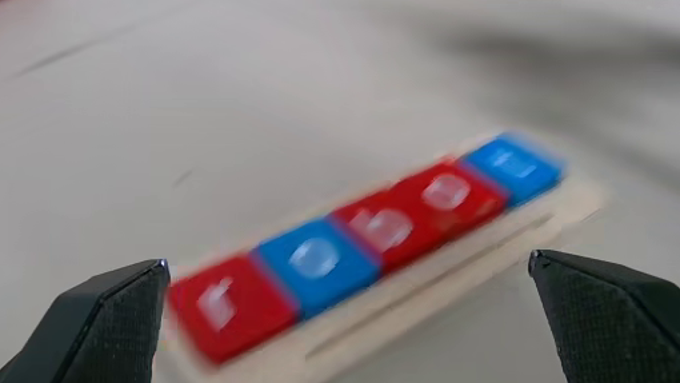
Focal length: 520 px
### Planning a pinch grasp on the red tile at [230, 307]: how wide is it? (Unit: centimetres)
Roughly 3.0 centimetres.

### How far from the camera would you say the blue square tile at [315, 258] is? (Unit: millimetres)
171 millimetres, roughly.

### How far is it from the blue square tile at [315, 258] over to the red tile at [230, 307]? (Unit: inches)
It comes to 1.3 inches.

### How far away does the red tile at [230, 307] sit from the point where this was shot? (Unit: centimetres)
Estimated at 15.5 centimetres.

